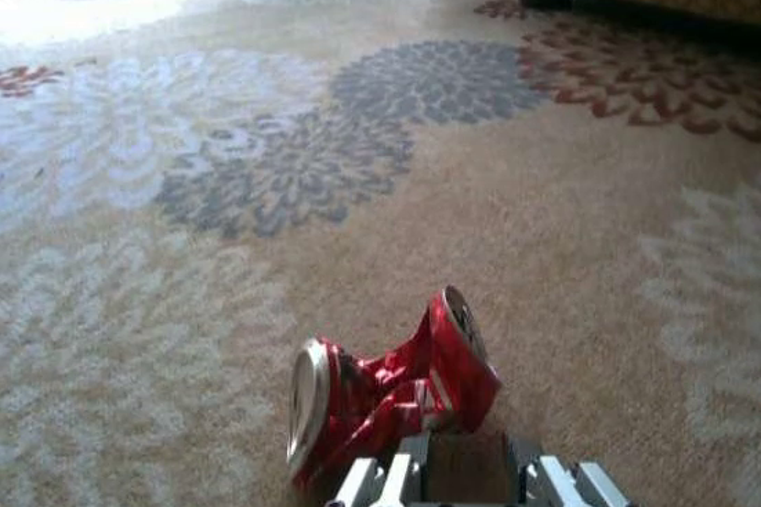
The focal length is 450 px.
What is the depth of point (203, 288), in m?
0.35
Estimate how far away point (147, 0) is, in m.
1.32
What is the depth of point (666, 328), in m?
0.30
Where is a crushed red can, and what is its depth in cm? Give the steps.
Position in the image: (392, 384)
Edge pixels: (289, 424), (484, 349)
Span in the image = √((484 − 289)² + (424 − 349)²) = 209 px
Real span ≈ 10.4 cm
Distance = focal length × real span / span in the image = 450 × 10.4 / 209 = 22.4 cm
